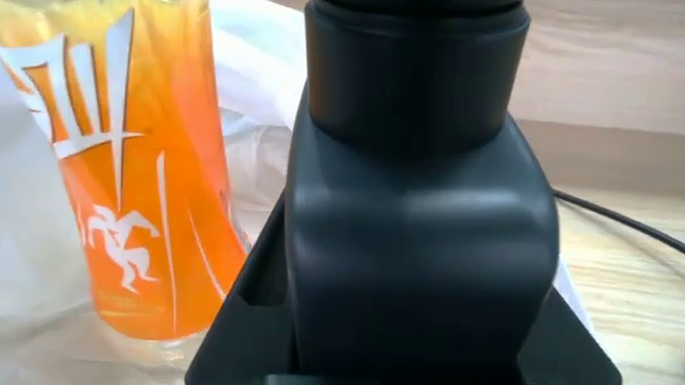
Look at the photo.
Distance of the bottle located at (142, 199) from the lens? 13.2 centimetres
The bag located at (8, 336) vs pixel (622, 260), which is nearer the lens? the bag located at (8, 336)
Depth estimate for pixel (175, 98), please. 12.5 centimetres
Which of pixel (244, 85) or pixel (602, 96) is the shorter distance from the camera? pixel (244, 85)
